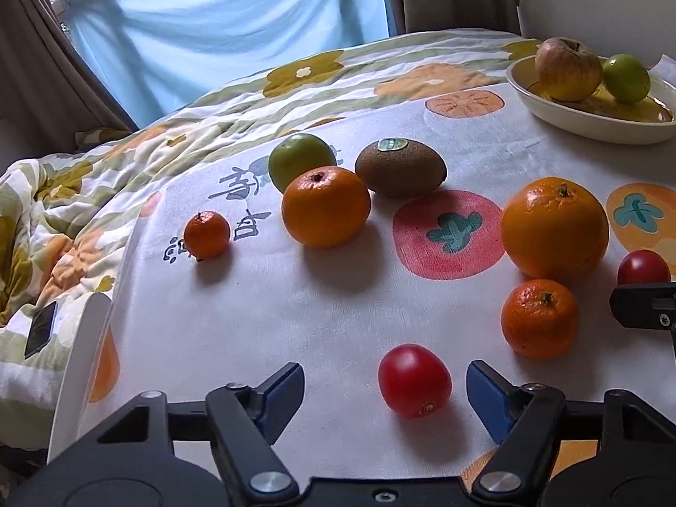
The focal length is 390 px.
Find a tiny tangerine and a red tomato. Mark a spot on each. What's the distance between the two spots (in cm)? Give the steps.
Tiny tangerine: at (208, 229), depth: about 26.0 cm
Red tomato: at (414, 380), depth: about 16.0 cm
Gap across the image: about 16.1 cm
Depth gap = 26.0 - 16.0 = 10.0 cm
Straight-line distance = sqrt(gap across the image^2 + depth gap^2) = sqrt(16.1^2 + 10.0^2) = 19.0 cm
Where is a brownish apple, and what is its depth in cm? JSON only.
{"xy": [568, 68], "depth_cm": 29.8}
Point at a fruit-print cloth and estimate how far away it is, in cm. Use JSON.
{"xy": [428, 276], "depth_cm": 22.5}
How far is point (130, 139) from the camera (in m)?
1.08
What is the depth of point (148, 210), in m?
0.34
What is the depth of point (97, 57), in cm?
108.2
